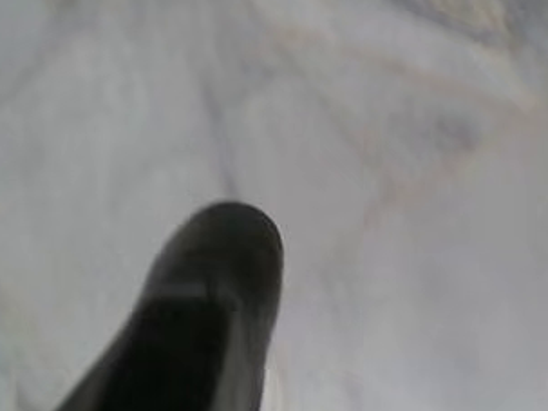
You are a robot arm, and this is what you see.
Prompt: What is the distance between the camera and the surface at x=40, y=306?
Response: I'd estimate 74.9 cm.

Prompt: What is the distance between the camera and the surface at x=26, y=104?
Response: I'd estimate 74.0 cm.

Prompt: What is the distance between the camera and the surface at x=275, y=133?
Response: I'd estimate 65.7 cm.

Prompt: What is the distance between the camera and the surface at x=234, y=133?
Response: I'd estimate 67.0 cm.

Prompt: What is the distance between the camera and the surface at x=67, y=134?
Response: I'd estimate 72.7 cm.

